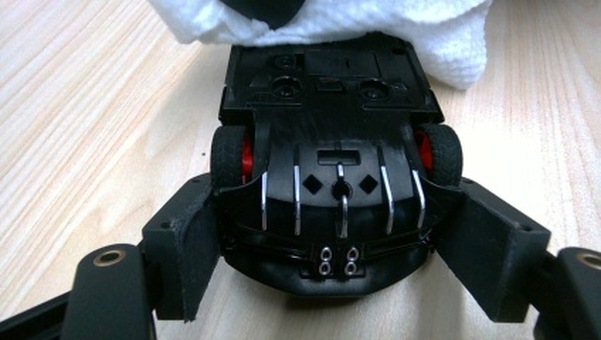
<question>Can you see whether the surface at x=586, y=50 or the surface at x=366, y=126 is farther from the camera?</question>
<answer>The more distant is the surface at x=586, y=50.</answer>
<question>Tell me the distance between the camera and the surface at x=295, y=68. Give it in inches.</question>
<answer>Around 3.6 inches.</answer>
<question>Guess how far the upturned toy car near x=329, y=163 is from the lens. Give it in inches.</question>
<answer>2.8 inches.</answer>
